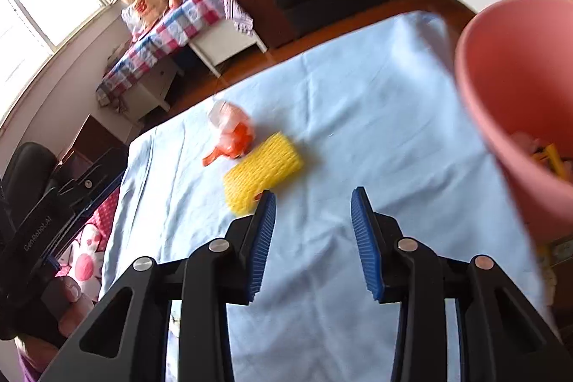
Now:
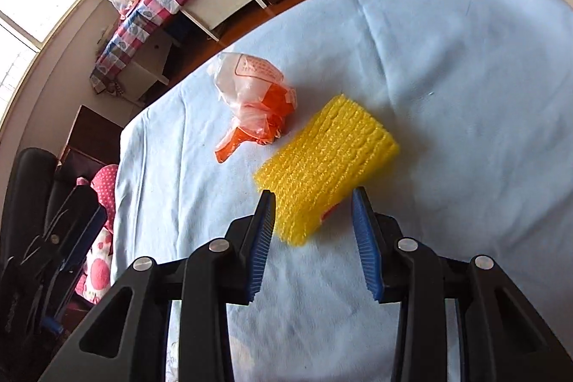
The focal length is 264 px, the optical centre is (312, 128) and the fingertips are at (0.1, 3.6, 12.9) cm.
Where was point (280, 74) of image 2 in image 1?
[247, 116]
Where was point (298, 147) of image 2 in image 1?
[249, 160]
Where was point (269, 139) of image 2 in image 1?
[236, 156]
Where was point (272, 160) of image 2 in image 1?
[234, 167]
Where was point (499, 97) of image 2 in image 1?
[372, 138]
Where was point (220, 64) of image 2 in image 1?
[212, 106]
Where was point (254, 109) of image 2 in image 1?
[228, 136]
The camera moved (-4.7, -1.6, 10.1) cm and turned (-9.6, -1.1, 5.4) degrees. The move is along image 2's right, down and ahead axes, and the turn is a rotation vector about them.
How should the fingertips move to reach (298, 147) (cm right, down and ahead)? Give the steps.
Match in image 1: (249, 160)
Lens distortion: small
Without the rotation = (249, 160) rotated by (9.6, 1.1, -5.4) degrees = (256, 121)
Shift in x = 256 - 298 = -42 px
Pixels from centre = 256 - 312 = -56 px
Depth = (focal length * move right - pixels from centre * move ahead) / shift = (264 * (-4.7) - (-56) * 10.1) / (-42) = (-1240.8 - (-565.6)) / (-42) = -675.2 / (-42) = 16.1 cm
Right of the camera = (x - centre x) * depth / focal length = (298 - 312) * 16.1 / 264 = -0.9 cm
Down from the camera = (y - centre y) * depth / focal length = (147 - 128) * 16.1 / 264 = 1.2 cm
Offset = (right, down, depth) - fingertips = (-0.9, 1.2, 16.1) - (0.1, 3.6, 12.9) = (-1.0, -2.4, 3.2) cm
If I closed now, would that point be between the fingertips? no
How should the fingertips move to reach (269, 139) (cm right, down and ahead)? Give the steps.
Match in image 1: (236, 156)
Lens distortion: too large to triangulate
Depth ~ 15.9 cm
Right of the camera = (x - centre x) * depth / focal length = (269 - 312) * 15.9 / 264 = -2.6 cm
Down from the camera = (y - centre y) * depth / focal length = (139 - 128) * 15.9 / 264 = 0.7 cm
Offset = (right, down, depth) - fingertips = (-2.6, 0.7, 15.9) - (0.1, 3.6, 12.9) = (-2.7, -2.9, 3.0) cm
If I closed now, would that point be between the fingertips? no
